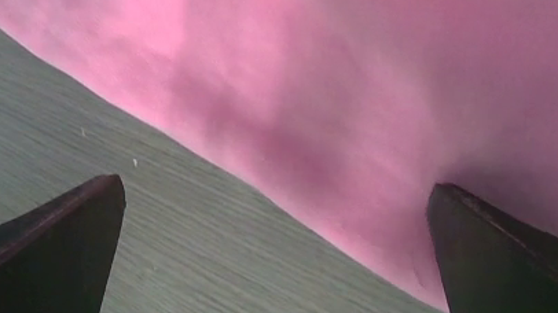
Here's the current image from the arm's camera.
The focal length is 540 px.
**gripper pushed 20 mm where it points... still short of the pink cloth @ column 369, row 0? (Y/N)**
Y.

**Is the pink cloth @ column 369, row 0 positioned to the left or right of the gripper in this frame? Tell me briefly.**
Relative to my fingers, the pink cloth @ column 369, row 0 is on my right.

